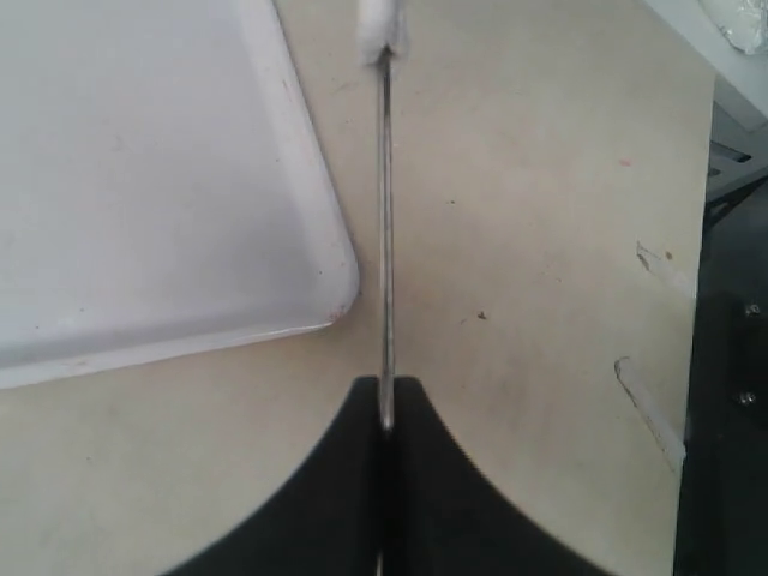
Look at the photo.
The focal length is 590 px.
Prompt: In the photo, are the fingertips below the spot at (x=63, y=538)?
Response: Nope.

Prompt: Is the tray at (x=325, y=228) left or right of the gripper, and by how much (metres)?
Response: That's 0.030 metres to the left.

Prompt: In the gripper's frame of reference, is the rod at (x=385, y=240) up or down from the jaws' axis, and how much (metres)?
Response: It's 0.027 metres down in the gripper's frame.

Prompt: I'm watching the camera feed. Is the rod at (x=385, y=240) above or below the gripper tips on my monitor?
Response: The rod at (x=385, y=240) appears above the gripper tips in the 2D image.

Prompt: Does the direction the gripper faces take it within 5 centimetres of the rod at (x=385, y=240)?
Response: Yep

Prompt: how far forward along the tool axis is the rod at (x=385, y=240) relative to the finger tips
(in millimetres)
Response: 193 millimetres from the fingertips.

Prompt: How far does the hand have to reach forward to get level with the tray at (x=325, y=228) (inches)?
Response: Approx. 6.9 inches.

